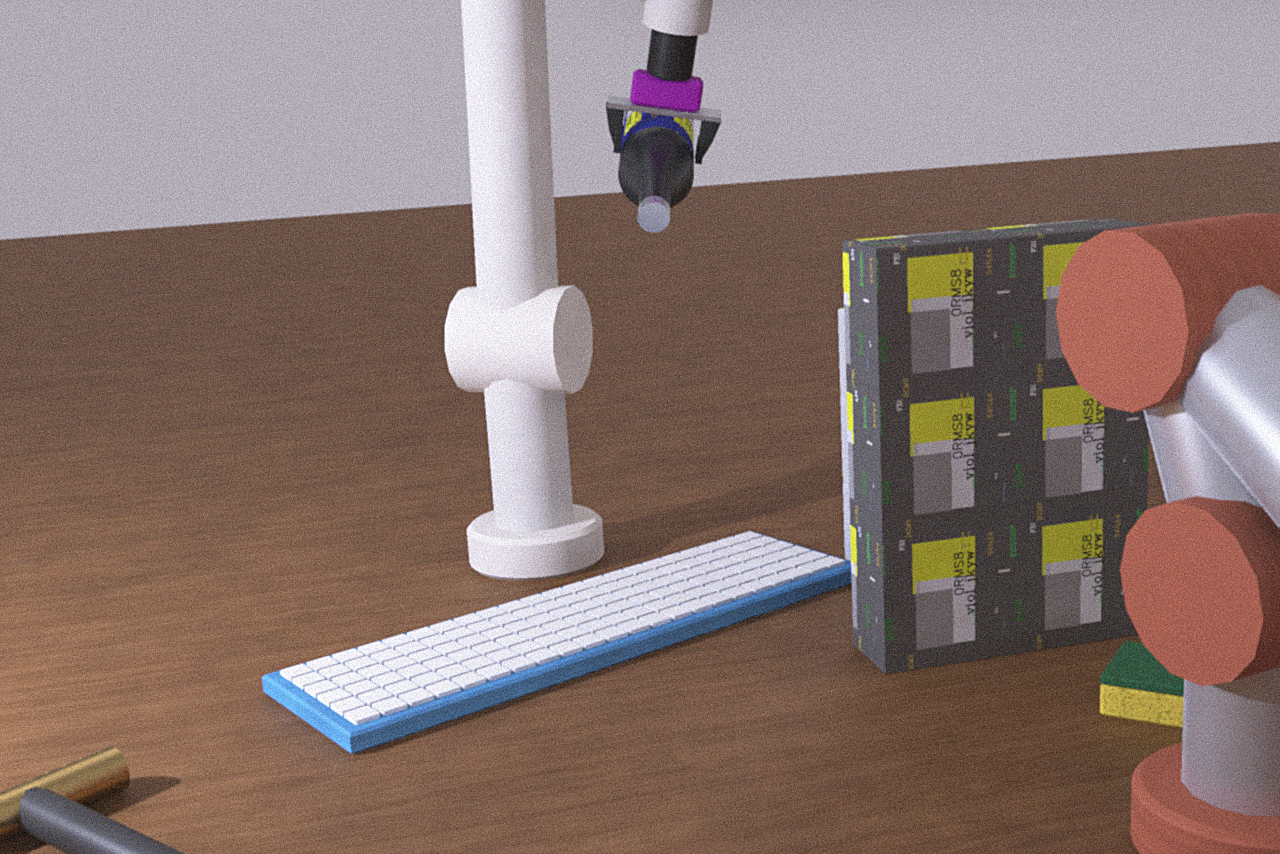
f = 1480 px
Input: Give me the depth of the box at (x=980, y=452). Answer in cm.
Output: Approximately 94.4 centimeters.
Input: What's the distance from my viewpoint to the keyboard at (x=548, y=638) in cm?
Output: Approximately 101.3 centimeters.
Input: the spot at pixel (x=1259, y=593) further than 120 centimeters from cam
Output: No.
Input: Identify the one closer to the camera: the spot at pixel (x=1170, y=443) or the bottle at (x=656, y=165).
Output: The spot at pixel (x=1170, y=443).
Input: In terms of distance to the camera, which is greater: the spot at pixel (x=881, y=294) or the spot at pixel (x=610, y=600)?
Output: The spot at pixel (x=610, y=600).
